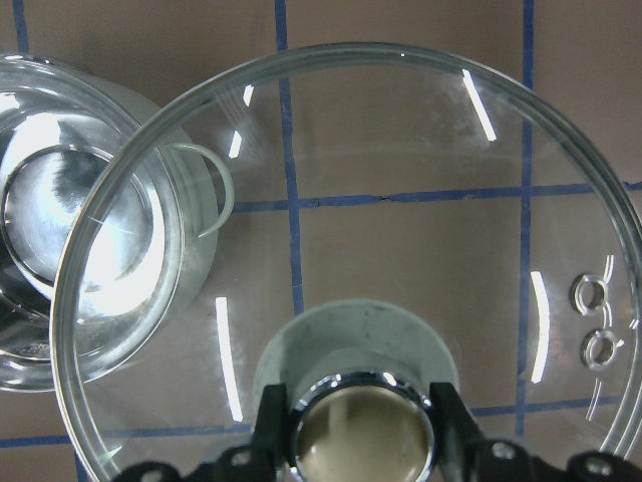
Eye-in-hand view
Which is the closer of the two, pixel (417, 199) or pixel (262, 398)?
pixel (262, 398)
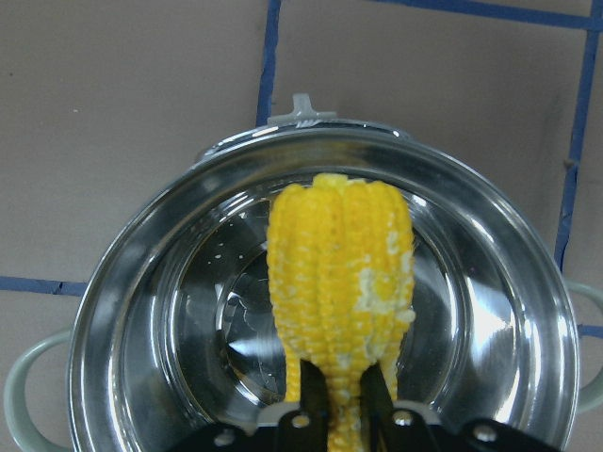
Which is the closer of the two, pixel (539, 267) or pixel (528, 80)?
pixel (539, 267)
